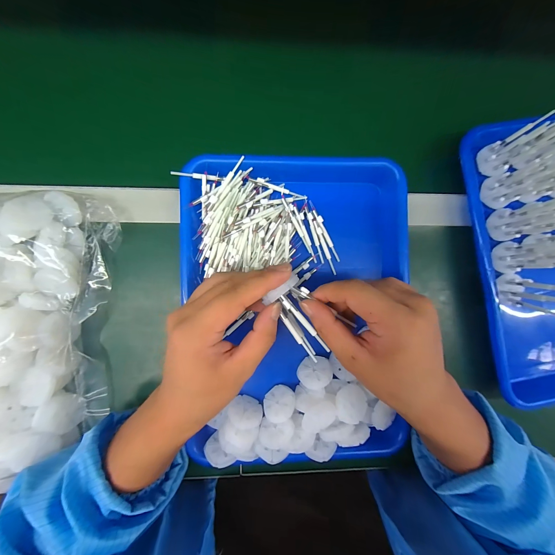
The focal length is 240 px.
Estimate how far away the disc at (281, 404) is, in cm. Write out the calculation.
Opposite edges: (278, 384), (278, 423)
True size ≈ 4.2 cm
Size in pixels = 423 - 384 = 39 px
Distance from the camera = focal length · true size / size in pixels = 240 · 4.2 / 39 = 25.8 cm
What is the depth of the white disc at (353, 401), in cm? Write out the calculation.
Opposite edges: (351, 383), (351, 424)
True size ≈ 4.4 cm
Size in pixels = 424 - 383 = 41 px
Distance from the camera = focal length · true size / size in pixels = 240 · 4.4 / 41 = 25.8 cm
